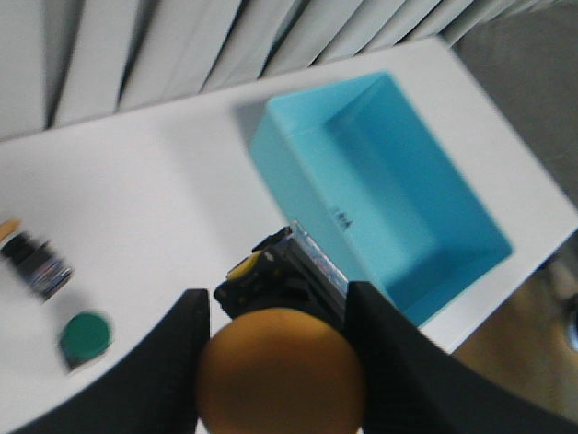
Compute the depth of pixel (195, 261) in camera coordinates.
536 mm.

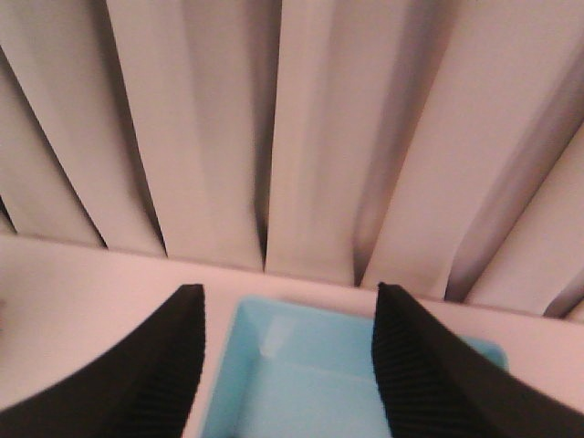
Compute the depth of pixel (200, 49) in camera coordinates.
322 mm.

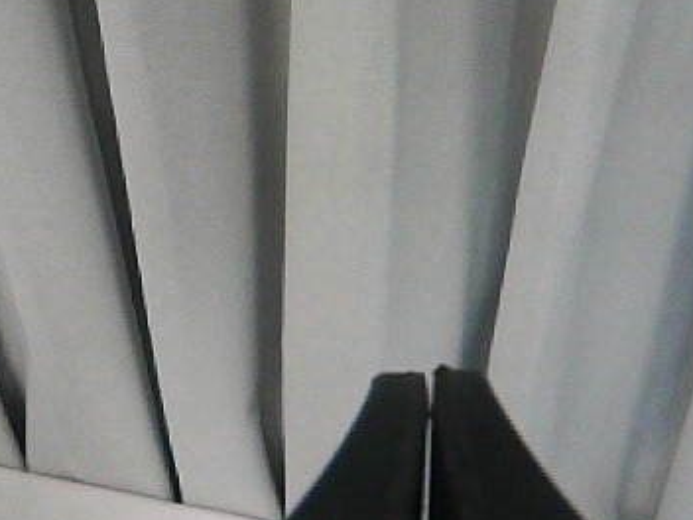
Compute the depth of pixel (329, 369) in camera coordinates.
586 mm.

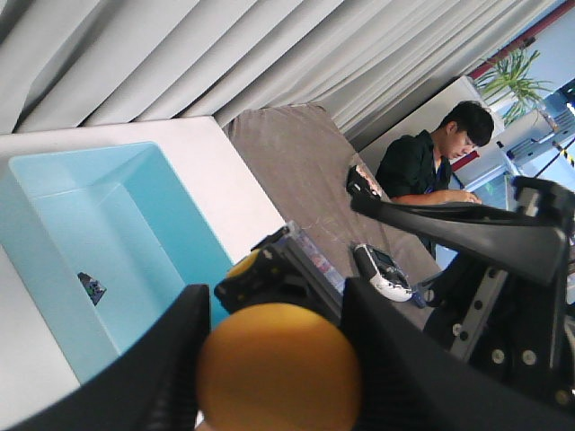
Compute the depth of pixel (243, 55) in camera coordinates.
821 mm.

